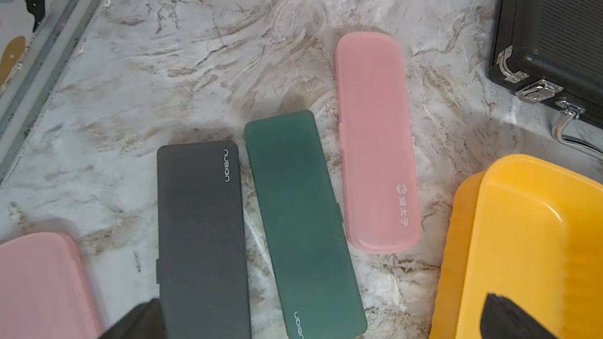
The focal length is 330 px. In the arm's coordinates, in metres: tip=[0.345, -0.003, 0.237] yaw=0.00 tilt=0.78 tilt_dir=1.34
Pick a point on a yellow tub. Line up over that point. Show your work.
Yellow tub: pixel (541, 237)
Spot straight below the gripper: (272, 260)
Error right in the picture ≈ 0.295 m
Error up in the picture ≈ 0.016 m
Picture right, in the arm's axes = (cos(yaw), sin(yaw)) = (cos(0.00), sin(0.00)) = (1.000, 0.000)
Picture up, in the arm's axes = (-sin(yaw), cos(yaw)) = (0.000, 1.000)
Move = error right × picture right + error up × picture up = 0.295 × (1.000, 0.000) + 0.016 × (0.000, 1.000) = (0.295, 0.016) m
Target = tip + move = (0.345, -0.003) + (0.295, 0.016) = (0.640, 0.013) m
Distance to move = √(0.295² + 0.016²) = 0.295 m
Lined up to begin with (within 0.02 m)? 0.295 ≥ 0.02, so no
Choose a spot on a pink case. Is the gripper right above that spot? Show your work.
Pink case: pixel (379, 170)
Spot straight below the gripper: (272, 260)
Error right in the picture ≈ 0.104 m
Error up in the picture ≈ 0.077 m
Picture right, in the arm's axes = (cos(yaw), sin(yaw)) = (cos(0.00), sin(0.00)) = (1.000, 0.000)
Picture up, in the arm's axes = (-sin(yaw), cos(yaw)) = (0.000, 1.000)
Move = error right × picture right + error up × picture up = 0.104 × (1.000, 0.000) + 0.077 × (0.000, 1.000) = (0.104, 0.077) m
Target = tip + move = (0.345, -0.003) + (0.104, 0.077) = (0.449, 0.074) m
Distance to move = √(0.104² + 0.077²) = 0.129 m
Lined up (within 0.02 m)? 0.129 ≥ 0.02, so no
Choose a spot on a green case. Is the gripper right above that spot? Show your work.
Green case: pixel (301, 213)
Spot straight below the gripper: (272, 260)
Error right in the picture ≈ 0.024 m
Error up in the picture ≈ 0.037 m
Picture right, in the arm's axes = (cos(yaw), sin(yaw)) = (cos(0.00), sin(0.00)) = (1.000, 0.000)
Picture up, in the arm's axes = (-sin(yaw), cos(yaw)) = (0.000, 1.000)
Move = error right × picture right + error up × picture up = 0.024 × (1.000, 0.000) + 0.037 × (0.000, 1.000) = (0.024, 0.037) m
Target = tip + move = (0.345, -0.003) + (0.024, 0.037) = (0.369, 0.034) m
Distance to move = √(0.024² + 0.037²) = 0.044 m
Lined up (within 0.02 m)? 0.044 ≥ 0.02, so no
